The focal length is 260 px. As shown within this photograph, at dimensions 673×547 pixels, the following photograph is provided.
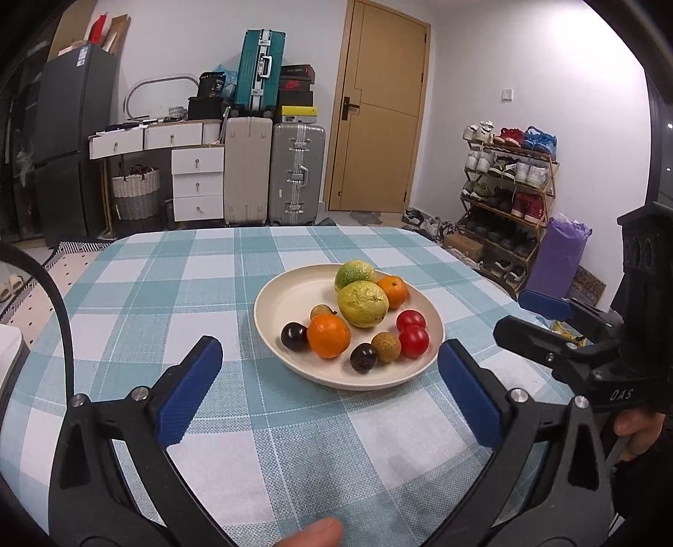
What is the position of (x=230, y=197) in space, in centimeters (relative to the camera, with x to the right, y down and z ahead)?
(-64.3, -42.9, 156.0)

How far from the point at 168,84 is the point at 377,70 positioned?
1783 mm

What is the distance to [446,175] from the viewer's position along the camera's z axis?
212.2 cm

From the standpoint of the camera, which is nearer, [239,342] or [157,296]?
[239,342]

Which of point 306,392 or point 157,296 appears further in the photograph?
point 157,296

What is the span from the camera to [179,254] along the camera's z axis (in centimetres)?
37.5

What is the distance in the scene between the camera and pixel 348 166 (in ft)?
7.354

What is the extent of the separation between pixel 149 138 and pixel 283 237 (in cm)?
141.6

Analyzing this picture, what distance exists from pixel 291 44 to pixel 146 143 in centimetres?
137.5

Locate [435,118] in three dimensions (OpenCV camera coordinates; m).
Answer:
(1.056, -1.436, 2.121)

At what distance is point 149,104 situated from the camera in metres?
1.322

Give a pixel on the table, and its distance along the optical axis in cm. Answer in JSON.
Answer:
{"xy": [168, 294], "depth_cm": 28.2}

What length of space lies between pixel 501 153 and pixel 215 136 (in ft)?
6.278

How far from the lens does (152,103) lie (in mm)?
1328

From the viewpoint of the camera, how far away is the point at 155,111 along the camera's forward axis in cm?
136.8

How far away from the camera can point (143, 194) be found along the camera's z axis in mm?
1290

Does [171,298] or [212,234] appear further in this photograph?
[212,234]

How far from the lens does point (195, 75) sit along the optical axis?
135.8cm

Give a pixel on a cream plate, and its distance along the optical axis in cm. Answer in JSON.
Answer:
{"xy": [290, 294], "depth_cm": 30.3}

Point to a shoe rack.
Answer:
(509, 184)
